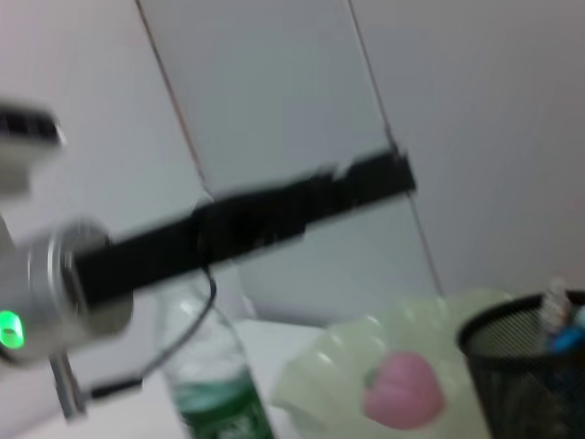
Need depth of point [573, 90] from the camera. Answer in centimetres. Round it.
43 cm

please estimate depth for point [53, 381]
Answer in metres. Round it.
0.80 m

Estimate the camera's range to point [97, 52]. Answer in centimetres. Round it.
83 cm

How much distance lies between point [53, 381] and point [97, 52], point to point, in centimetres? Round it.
42 cm

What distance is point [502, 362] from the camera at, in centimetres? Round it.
31 cm

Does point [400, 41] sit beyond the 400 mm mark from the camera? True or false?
true

